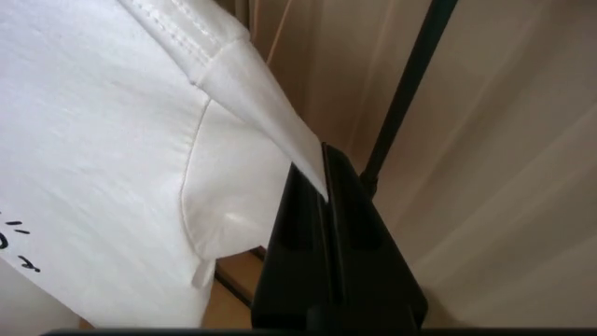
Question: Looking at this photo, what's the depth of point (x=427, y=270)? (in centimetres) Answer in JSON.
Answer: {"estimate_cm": 89.4}

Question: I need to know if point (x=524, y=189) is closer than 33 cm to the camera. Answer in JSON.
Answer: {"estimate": false}

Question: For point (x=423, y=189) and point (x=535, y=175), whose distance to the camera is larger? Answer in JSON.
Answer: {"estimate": "point (x=423, y=189)"}

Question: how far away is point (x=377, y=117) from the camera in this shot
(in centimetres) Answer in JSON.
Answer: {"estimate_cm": 72.0}

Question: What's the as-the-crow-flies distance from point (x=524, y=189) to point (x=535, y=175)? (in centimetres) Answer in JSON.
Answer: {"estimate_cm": 4.0}

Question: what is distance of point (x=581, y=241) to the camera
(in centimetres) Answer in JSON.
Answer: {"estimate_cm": 57.1}

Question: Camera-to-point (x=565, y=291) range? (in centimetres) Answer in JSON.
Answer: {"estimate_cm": 64.1}

